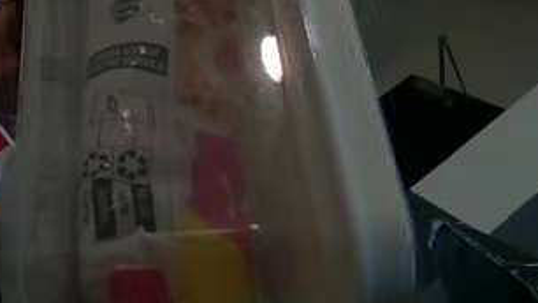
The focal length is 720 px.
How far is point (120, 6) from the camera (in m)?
0.131
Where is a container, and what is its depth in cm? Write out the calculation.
Position in the image: (189, 129)
Edge pixels: (10, 159), (363, 54)
Size in the image = √((363 − 10)² + (159 − 54)²) = 368 px
True size ≈ 5.2 cm
Depth = focal length × true size ÷ size in the image = 720 × 5.2 ÷ 368 = 10.2 cm
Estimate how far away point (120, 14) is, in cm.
12.9
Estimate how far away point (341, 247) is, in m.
0.080
